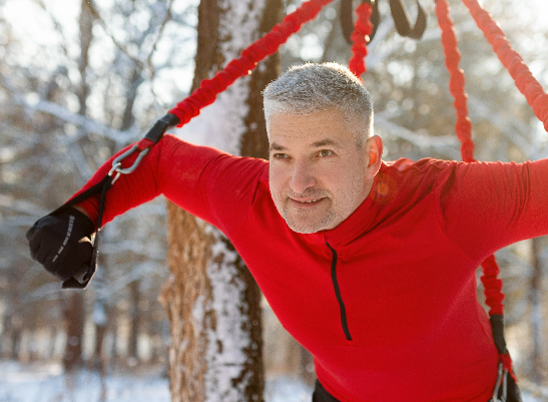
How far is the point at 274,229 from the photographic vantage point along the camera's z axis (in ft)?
6.72

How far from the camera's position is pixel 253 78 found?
3.41 m

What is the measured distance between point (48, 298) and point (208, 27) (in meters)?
22.8

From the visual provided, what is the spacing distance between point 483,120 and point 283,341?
59.8ft

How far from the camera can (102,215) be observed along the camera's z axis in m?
2.15

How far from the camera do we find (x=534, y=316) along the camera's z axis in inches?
431

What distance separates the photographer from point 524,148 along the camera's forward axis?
10.2 m

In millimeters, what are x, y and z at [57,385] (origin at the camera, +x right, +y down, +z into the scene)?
(-3917, 3388, 11841)

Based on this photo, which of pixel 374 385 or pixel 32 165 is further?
pixel 32 165

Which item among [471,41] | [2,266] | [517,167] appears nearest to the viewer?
[517,167]

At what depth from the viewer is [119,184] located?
2283 mm

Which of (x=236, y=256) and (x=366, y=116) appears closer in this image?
(x=366, y=116)

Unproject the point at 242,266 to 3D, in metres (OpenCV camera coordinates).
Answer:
(-0.15, 0.34, 3.25)

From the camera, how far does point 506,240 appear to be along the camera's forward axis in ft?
5.99

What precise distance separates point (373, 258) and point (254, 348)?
1.56 m

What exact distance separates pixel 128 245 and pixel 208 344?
10835 millimetres

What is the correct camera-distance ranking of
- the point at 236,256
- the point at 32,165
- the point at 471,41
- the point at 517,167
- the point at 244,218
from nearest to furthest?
the point at 517,167 < the point at 244,218 < the point at 236,256 < the point at 471,41 < the point at 32,165

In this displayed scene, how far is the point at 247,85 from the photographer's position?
3393mm

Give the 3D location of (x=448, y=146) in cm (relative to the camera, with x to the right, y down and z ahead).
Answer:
(264, -81, 949)

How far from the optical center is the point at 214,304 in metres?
3.22

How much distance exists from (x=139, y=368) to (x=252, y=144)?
46.4 ft

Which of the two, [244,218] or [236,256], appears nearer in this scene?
[244,218]

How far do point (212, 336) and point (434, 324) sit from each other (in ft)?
5.11
